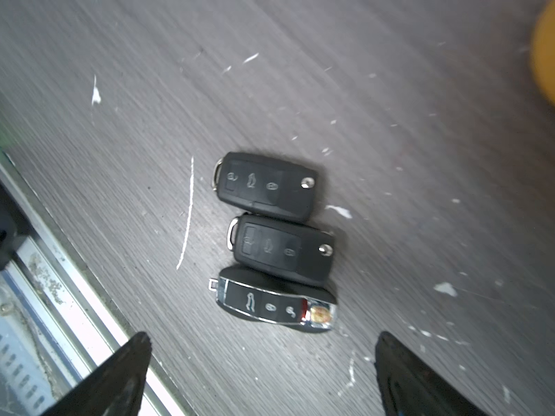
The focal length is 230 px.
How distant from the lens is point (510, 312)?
0.440ft

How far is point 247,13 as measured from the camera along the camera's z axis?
15.6 cm

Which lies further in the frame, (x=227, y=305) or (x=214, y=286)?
(x=214, y=286)

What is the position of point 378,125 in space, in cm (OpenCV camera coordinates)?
(6.1, -4.6, 14.3)

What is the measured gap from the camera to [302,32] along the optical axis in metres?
0.150

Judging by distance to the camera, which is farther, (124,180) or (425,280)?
(124,180)

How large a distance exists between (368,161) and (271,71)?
0.274 ft

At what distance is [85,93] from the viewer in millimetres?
183

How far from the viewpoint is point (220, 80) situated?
0.161m

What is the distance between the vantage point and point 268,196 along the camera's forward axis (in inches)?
5.53

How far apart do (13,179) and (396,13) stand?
0.321 m

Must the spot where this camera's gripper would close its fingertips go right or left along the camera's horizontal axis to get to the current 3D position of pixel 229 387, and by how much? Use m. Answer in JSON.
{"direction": "left", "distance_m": 0.032}

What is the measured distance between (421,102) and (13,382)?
0.397m

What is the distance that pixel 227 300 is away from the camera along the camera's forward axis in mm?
147

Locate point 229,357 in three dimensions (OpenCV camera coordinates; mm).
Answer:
(-35, 101, 167)

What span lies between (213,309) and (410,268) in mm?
133

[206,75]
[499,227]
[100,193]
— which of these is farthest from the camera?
[100,193]

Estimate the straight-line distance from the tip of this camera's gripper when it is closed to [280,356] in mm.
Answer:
78

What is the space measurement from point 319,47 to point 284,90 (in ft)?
0.105

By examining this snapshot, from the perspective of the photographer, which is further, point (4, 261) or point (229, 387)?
point (4, 261)

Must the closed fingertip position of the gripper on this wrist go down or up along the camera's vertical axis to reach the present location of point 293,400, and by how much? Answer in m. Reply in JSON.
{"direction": "down", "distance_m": 0.072}

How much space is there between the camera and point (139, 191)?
0.177 metres

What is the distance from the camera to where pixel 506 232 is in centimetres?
13.3

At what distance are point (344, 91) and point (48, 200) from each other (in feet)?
0.829

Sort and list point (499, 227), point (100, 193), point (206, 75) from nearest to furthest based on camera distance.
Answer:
point (499, 227) → point (206, 75) → point (100, 193)

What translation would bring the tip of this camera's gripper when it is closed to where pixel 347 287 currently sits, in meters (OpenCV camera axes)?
(0.047, -0.004, 0.055)

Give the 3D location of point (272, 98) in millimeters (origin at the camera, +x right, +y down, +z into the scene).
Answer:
(-4, -67, 155)
